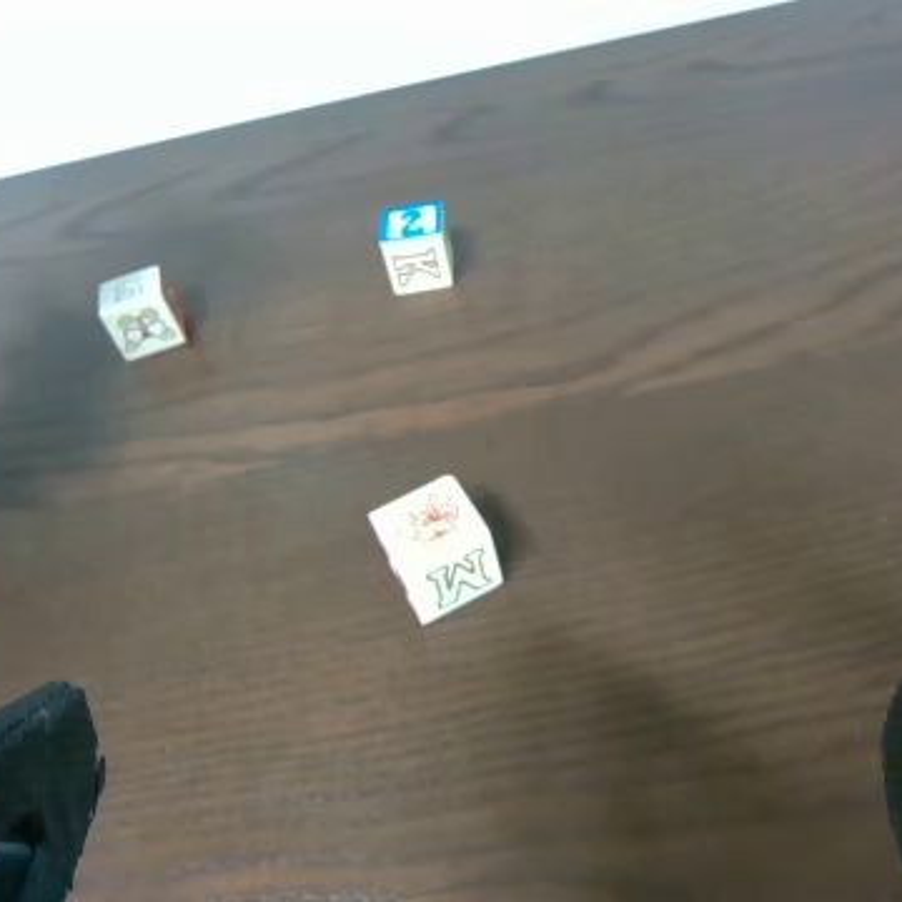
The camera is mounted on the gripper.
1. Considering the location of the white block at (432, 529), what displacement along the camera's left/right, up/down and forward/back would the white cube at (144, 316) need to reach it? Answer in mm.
right: 141, down: 86, back: 121
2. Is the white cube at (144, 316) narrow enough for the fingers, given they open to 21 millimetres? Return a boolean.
false
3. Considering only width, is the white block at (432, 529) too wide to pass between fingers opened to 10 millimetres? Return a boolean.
true
